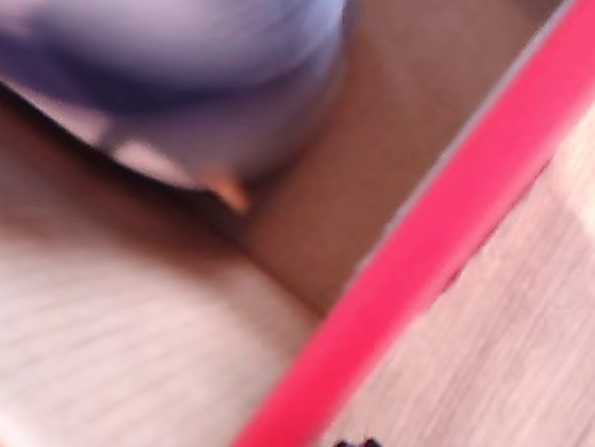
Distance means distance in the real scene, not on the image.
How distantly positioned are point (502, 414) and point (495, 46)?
85 millimetres

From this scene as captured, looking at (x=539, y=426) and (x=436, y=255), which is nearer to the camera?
(x=436, y=255)

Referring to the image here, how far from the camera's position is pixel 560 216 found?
0.18m

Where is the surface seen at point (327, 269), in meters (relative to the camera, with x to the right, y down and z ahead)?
(0.007, 0.011, 0.196)

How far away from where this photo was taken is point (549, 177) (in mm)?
180

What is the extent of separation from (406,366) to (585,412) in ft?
0.14

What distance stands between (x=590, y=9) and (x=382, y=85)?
116mm

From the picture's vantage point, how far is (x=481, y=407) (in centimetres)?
18.6

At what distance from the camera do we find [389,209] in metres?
0.19

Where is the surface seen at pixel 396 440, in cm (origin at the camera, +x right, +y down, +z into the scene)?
(2.4, 5.4, 19.2)

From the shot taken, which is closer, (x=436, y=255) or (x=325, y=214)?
(x=436, y=255)

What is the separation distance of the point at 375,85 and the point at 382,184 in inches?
0.91

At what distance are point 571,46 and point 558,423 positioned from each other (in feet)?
0.42

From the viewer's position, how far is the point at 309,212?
19.7 cm

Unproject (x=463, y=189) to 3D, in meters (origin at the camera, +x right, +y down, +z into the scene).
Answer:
(0.017, -0.003, 0.080)

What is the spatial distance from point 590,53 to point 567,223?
0.360 feet

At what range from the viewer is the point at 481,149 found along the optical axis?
0.08m

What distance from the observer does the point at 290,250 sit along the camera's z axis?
0.20m

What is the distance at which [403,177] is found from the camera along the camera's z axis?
0.624 ft

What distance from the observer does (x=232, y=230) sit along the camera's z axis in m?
0.20

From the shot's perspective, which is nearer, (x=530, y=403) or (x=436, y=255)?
(x=436, y=255)
